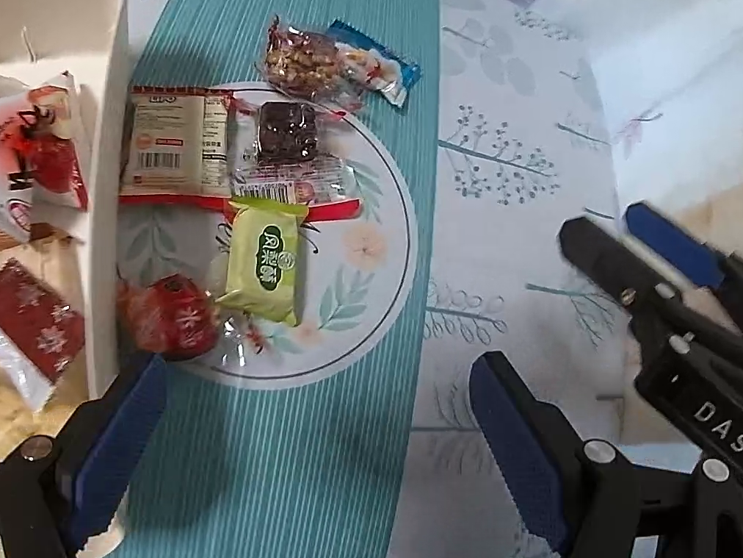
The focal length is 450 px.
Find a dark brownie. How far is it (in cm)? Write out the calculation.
Pixel: (286, 131)
Opposite edges: (257, 134), (318, 134)
Size in pixels = 318 - 257 = 61 px
True size: about 3.9 cm
Distance = focal length * true size / size in pixels = 450 * 3.9 / 61 = 28.8 cm
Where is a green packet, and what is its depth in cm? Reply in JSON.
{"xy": [264, 264], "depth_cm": 25.9}
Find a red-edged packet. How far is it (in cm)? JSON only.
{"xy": [173, 148], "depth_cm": 26.7}
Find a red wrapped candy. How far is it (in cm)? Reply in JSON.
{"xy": [169, 314], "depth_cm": 22.5}
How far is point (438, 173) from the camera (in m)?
0.330
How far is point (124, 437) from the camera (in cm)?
8.6
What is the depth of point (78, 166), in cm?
24.2
